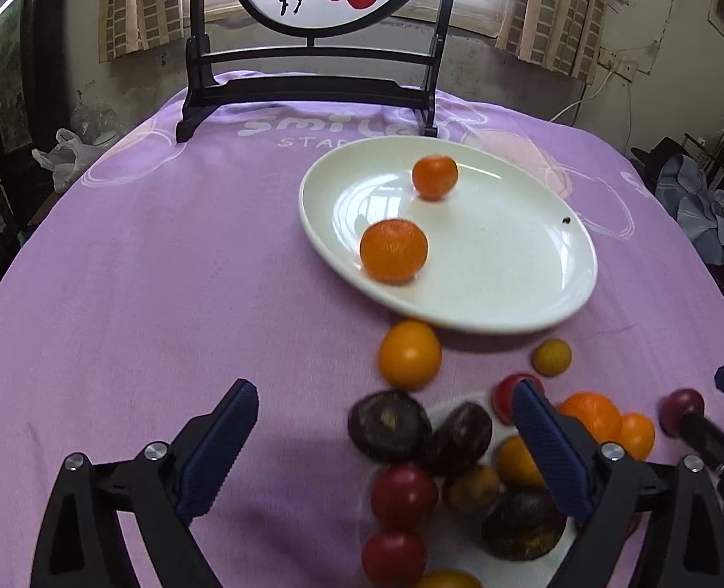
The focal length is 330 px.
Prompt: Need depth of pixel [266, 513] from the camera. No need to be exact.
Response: 5 inches.

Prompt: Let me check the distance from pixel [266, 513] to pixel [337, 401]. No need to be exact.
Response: 3 inches.

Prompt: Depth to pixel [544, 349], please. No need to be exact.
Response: 7 inches.

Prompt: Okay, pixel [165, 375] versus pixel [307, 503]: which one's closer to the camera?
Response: Pixel [307, 503].

